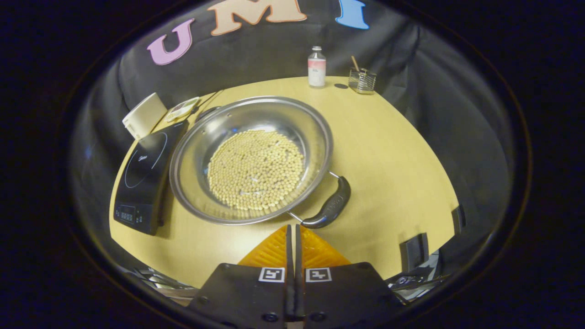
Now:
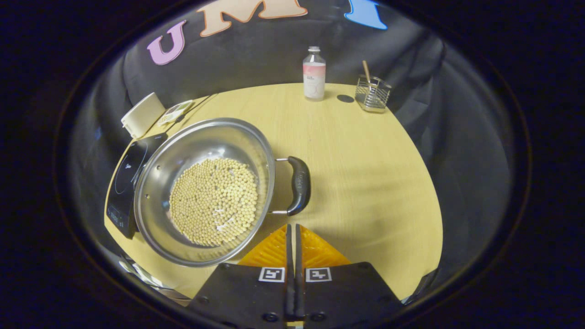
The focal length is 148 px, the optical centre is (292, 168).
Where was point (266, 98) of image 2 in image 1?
[276, 89]
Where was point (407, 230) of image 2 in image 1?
[418, 166]
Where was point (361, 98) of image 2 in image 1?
[354, 84]
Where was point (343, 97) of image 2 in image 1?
[339, 85]
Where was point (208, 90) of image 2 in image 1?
[213, 88]
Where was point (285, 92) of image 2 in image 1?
[290, 84]
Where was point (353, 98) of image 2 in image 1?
[347, 86]
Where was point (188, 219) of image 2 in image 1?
[239, 183]
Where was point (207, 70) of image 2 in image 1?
[215, 68]
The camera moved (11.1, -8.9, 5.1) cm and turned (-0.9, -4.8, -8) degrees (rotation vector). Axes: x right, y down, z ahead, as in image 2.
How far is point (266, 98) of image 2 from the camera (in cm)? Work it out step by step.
Match in image 1: (276, 89)
Lens distortion: too large to triangulate
Estimated depth ≈ 42.1 cm
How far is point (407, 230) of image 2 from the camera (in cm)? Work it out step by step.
Match in image 1: (418, 166)
Lens distortion: too large to triangulate
Estimated depth ≈ 17.5 cm
